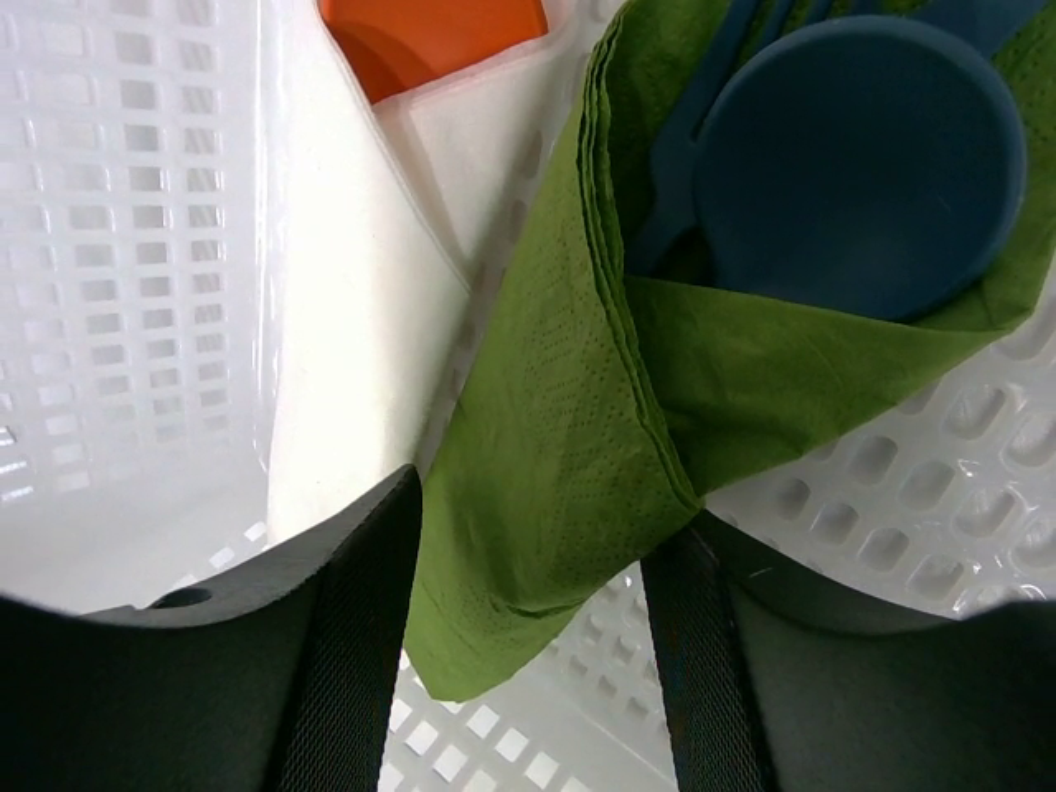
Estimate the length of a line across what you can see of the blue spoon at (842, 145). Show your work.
Actual span ≈ 4.6 cm
Edge pixels: (702, 129), (1025, 167)
Span in pixels = √((1025 - 702)² + (167 - 129)²) = 325 px
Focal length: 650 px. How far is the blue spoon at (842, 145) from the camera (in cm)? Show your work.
Distance from the camera = focal length · actual span / span in pixels = 650 · 4.6 / 325 = 9.2 cm
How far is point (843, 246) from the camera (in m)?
0.104
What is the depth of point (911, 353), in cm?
10.1
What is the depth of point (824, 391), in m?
0.108
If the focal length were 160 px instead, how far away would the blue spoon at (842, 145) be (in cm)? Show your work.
Distance from the camera = focal length · actual span / span in pixels = 160 · 4.6 / 325 = 2.3 cm
